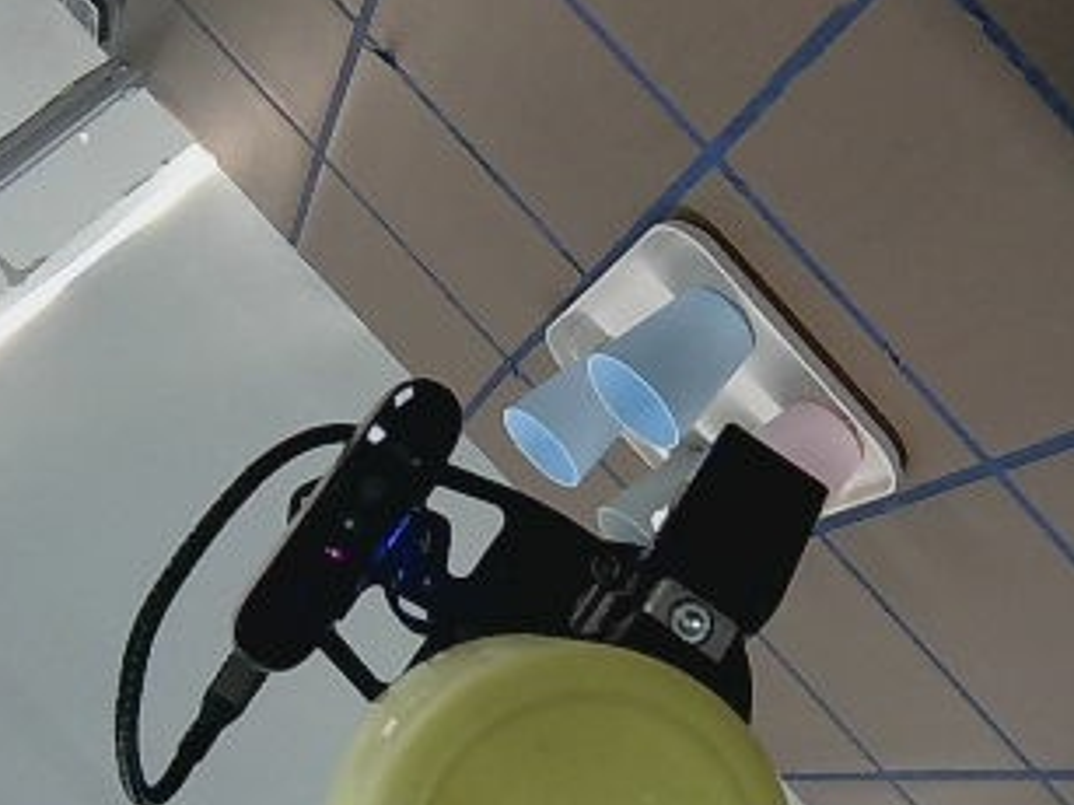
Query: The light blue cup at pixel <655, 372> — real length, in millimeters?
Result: Approximately 102 mm
